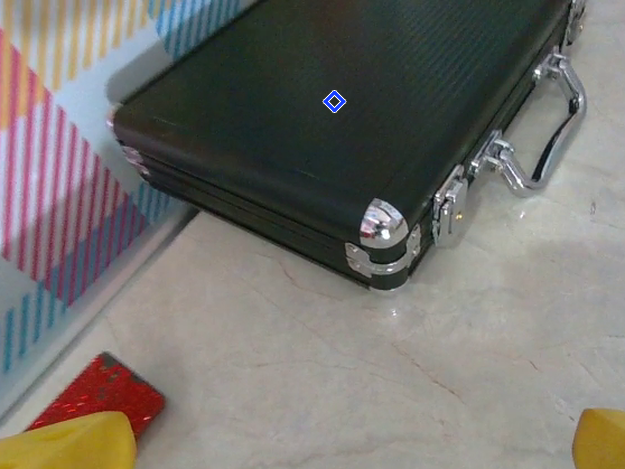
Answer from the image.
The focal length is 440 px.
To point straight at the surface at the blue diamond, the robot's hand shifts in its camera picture up.
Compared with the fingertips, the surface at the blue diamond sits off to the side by 8 millimeters left.
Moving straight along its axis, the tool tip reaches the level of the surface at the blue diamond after 179 millimeters.
